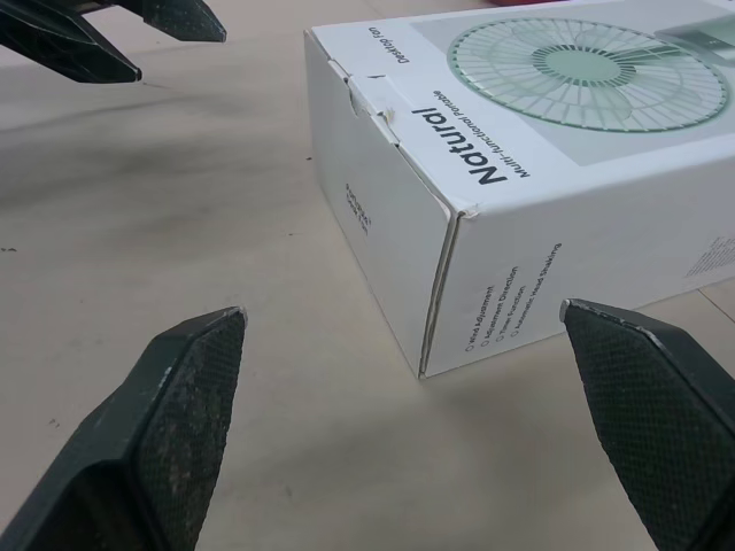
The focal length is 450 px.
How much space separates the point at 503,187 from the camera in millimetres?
124

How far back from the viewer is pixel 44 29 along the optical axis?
19.2 cm

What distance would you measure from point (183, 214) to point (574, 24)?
22.1cm

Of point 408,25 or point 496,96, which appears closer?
point 496,96

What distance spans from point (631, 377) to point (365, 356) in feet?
0.404

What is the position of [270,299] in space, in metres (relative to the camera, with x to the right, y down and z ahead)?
(-0.046, 0.010, 0.208)

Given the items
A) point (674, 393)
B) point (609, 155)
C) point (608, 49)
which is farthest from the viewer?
point (608, 49)

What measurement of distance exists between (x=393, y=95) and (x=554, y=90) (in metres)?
0.060

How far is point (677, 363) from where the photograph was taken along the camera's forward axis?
6.6 cm

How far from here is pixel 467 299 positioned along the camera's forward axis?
0.147 metres

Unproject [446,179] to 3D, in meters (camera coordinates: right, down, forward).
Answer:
(0.022, -0.028, 0.127)

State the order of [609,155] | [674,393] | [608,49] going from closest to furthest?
[674,393] < [609,155] < [608,49]

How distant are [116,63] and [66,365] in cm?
13.8

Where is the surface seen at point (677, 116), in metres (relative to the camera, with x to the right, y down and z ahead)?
(0.108, -0.057, 0.155)

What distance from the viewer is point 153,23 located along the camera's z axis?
22.0 cm

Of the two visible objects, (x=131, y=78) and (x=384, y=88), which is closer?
(x=384, y=88)

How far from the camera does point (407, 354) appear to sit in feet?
0.604

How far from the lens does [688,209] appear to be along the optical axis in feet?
0.508

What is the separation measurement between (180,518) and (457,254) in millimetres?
93

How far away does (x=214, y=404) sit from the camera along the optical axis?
0.079 metres

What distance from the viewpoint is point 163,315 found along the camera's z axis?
20.1 cm

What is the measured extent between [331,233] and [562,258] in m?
0.124

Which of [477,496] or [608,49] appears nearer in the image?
[477,496]
